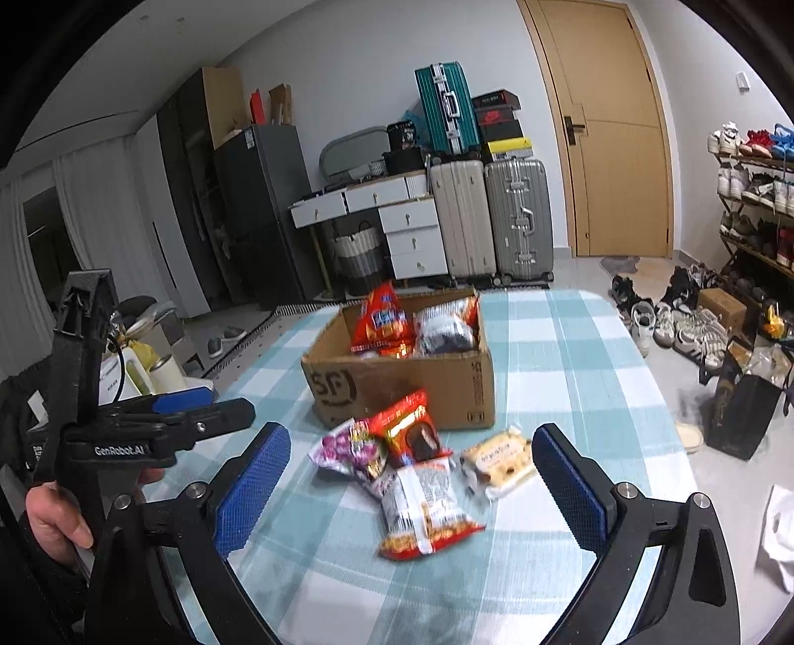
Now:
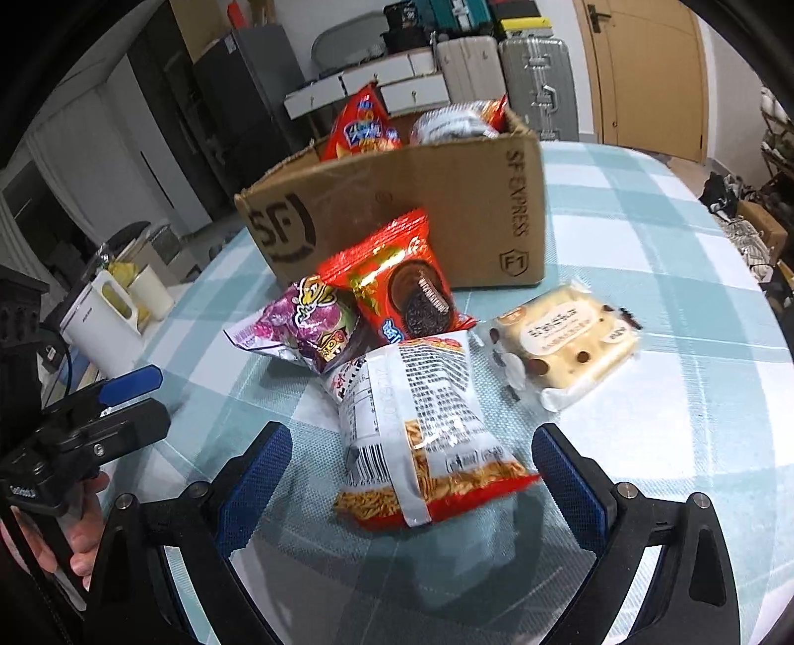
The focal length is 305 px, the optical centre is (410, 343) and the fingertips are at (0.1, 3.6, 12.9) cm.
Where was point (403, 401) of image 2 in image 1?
[418, 494]
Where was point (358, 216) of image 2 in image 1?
[385, 389]
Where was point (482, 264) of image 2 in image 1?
[457, 417]
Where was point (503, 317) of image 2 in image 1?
[467, 450]
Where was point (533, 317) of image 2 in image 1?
[484, 449]
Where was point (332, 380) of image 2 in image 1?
[376, 485]
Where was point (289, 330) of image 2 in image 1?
[348, 457]
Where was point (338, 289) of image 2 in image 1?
[376, 434]
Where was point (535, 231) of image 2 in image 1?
[488, 402]
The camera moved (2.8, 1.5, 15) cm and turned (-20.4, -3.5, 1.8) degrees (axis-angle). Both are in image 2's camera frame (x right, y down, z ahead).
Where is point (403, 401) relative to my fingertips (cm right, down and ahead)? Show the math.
Same point in image 1: (418, 494)
Lens distortion: small
Without the rotation = (418, 494) rotated by (20.4, 3.5, -1.8) degrees = (438, 374)
Parallax in x = 438 - 403 = 35 px
Pixels from centre = 438 - 410 = 28 px
Depth = (focal length * move right - pixels from centre * move ahead) / parallax = (305 * 2.8 - 28 * 15) / 35 = (854 - 420) / 35 = 434 / 35 = 12.4 cm
Right of the camera = (x - centre x) * depth / focal length = (403 - 410) * 12.4 / 305 = -0.3 cm
Down from the camera = (y - centre y) * depth / focal length = (401 - 343) * 12.4 / 305 = 2.4 cm
Offset = (right, down, depth) - fingertips = (-0.3, 2.4, 12.4) - (0.1, 3.6, 12.9) = (-0.4, -1.2, -0.5) cm
Is that point where the fingertips would close? maybe
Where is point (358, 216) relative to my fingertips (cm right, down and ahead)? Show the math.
Same point in image 1: (385, 389)
Lens distortion: too large to triangulate
Depth: about 18.5 cm
Right of the camera: about -3.4 cm
Down from the camera: about -8.3 cm
Offset = (right, down, depth) - fingertips = (-3.4, -8.3, 18.5) - (0.1, 3.6, 12.9) = (-3.5, -11.9, 5.6) cm
Is that point where the fingertips would close? no
